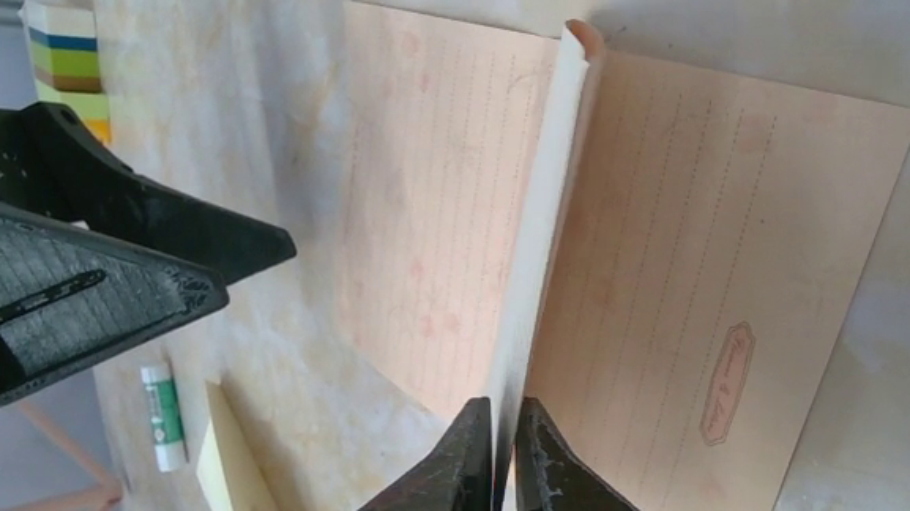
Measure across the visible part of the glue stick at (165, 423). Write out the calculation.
Real size ≈ 8.1 cm
Edge pixels: (155, 365), (174, 469)
Apparent size = √((174 - 155)² + (469 - 365)²) = 106 px
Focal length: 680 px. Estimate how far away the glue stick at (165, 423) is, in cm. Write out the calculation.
Depth = focal length · real size / apparent size = 680 · 8.1 / 106 = 52.0 cm
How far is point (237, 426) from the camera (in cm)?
42.4
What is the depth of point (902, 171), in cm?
13.3
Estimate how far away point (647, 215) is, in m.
0.18
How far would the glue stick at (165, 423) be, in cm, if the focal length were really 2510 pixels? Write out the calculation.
Depth = focal length · real size / apparent size = 2510 · 8.1 / 106 = 191.8 cm
